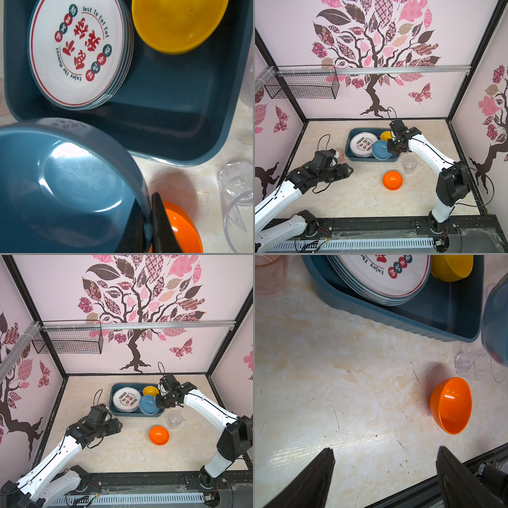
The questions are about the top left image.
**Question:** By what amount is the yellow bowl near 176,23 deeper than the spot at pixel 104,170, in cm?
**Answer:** 8.0 centimeters.

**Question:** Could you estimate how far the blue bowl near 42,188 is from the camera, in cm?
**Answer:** 13.2 centimeters.

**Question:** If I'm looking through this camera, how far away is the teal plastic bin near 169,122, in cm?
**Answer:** 22.9 centimeters.

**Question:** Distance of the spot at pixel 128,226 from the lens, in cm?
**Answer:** 6.9 centimeters.

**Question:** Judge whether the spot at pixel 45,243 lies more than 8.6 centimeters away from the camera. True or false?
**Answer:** True.

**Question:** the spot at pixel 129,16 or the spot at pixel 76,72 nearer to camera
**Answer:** The spot at pixel 129,16.

